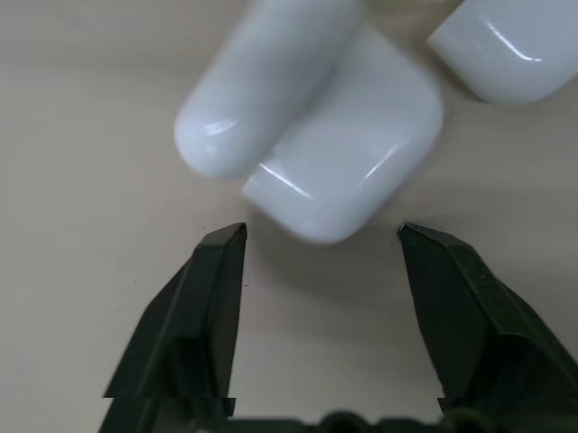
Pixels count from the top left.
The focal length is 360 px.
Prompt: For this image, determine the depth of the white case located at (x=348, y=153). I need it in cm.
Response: 7.6 cm

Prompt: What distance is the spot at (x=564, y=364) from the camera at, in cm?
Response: 5.9 cm

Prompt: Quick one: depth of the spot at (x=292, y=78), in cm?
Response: 6.8 cm

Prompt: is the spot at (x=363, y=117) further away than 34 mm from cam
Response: Yep

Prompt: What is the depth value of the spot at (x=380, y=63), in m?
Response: 0.072 m

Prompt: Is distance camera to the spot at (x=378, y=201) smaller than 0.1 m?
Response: Yep

